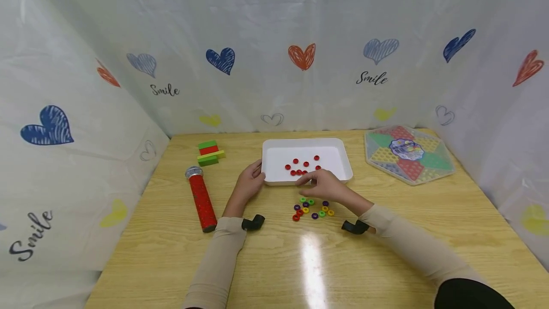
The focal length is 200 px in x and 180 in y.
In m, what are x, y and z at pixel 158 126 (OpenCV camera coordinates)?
(-0.425, -0.112, 0.720)

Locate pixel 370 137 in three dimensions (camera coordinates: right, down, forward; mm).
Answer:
(338, -68, 715)

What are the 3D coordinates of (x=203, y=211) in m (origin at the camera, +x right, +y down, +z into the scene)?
(-0.193, 0.166, 0.524)

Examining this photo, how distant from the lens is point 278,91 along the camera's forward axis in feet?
1.982

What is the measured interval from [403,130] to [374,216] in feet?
1.641

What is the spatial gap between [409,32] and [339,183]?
1.399 ft

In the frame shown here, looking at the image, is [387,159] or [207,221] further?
[387,159]

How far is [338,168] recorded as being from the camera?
63.1 cm

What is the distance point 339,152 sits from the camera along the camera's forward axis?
655 millimetres

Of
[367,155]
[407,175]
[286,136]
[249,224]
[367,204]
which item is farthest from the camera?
[286,136]

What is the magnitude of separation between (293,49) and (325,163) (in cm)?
37.3

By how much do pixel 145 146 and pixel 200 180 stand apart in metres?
0.217

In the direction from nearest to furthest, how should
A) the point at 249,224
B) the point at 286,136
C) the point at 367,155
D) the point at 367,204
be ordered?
1. the point at 367,204
2. the point at 249,224
3. the point at 367,155
4. the point at 286,136

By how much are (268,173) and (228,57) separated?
0.377 meters

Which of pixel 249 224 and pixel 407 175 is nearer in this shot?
pixel 249 224

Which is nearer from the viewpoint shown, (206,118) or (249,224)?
(249,224)

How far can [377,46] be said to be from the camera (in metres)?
0.507

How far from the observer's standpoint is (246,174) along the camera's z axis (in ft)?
1.823

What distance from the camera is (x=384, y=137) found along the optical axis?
715mm

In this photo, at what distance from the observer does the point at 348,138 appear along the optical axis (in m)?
0.747

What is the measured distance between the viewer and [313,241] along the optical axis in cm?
49.1

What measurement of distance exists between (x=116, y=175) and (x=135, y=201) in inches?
4.62

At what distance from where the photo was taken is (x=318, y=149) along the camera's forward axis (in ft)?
2.215
